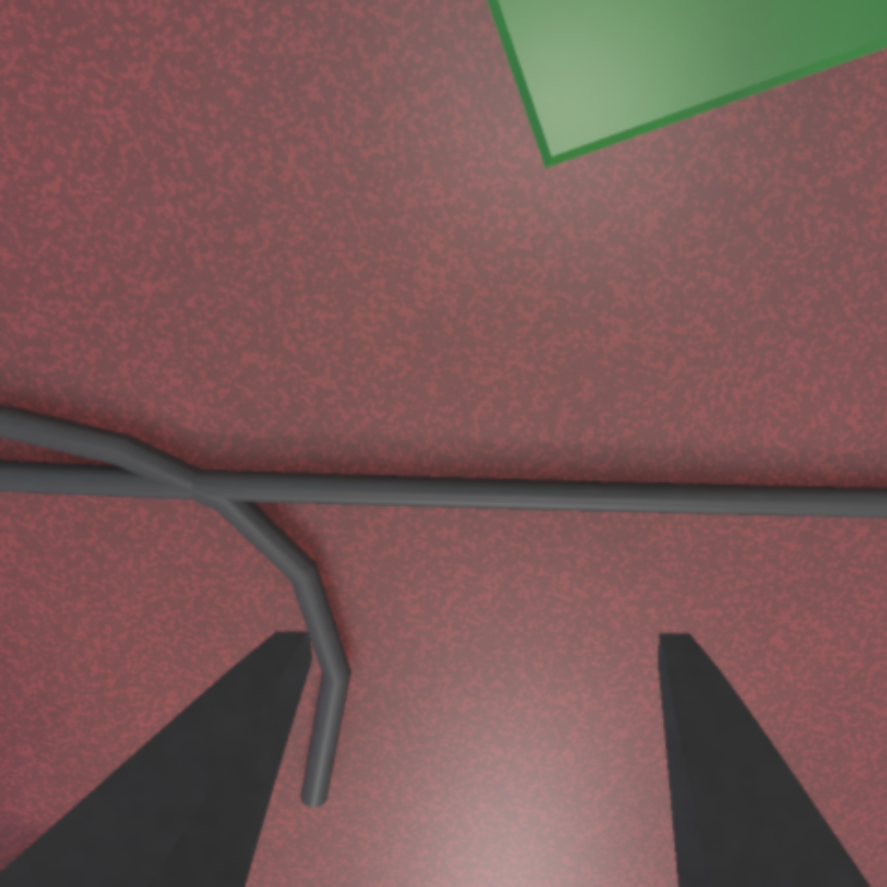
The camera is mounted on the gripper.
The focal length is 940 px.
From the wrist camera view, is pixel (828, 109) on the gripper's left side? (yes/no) no
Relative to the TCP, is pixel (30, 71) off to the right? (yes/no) no
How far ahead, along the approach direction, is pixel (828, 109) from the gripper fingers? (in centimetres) 8.1 centimetres
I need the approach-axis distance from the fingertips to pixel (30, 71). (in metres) 0.079 metres
